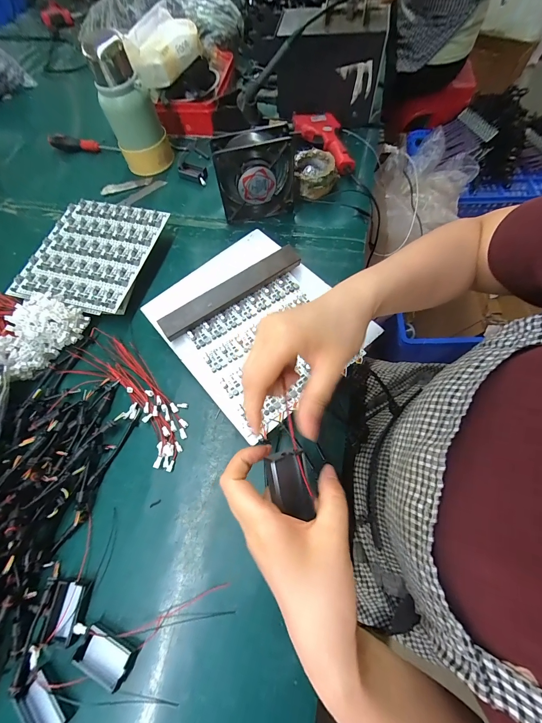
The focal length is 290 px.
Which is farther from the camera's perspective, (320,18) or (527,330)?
(320,18)

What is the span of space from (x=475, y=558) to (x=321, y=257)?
418 mm

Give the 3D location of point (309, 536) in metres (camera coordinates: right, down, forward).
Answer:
(0.024, 0.112, 0.185)

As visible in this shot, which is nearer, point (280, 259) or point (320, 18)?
point (280, 259)

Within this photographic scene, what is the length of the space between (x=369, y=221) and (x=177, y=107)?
0.439 m

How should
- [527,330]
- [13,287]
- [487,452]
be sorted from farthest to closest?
[13,287]
[527,330]
[487,452]

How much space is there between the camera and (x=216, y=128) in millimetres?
561

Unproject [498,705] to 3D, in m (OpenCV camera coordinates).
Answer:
(0.120, 0.183, 0.154)

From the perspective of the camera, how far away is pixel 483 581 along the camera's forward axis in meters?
0.162

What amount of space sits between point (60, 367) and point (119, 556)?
263mm

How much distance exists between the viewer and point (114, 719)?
0.846 feet

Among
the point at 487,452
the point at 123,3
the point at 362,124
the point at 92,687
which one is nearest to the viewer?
the point at 487,452

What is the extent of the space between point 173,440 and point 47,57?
111.8 centimetres

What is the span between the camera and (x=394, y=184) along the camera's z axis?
760 mm

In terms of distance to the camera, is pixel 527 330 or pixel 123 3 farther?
pixel 123 3

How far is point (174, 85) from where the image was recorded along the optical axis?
563 mm

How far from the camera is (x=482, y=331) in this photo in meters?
0.901

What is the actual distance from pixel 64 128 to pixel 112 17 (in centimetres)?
27.2

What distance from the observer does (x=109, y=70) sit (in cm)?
45.4

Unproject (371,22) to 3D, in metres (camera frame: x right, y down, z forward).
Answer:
(0.169, -0.573, 0.503)

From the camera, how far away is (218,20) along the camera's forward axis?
62.1 centimetres

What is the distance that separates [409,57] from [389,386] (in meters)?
1.215

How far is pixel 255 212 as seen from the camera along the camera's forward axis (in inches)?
20.29
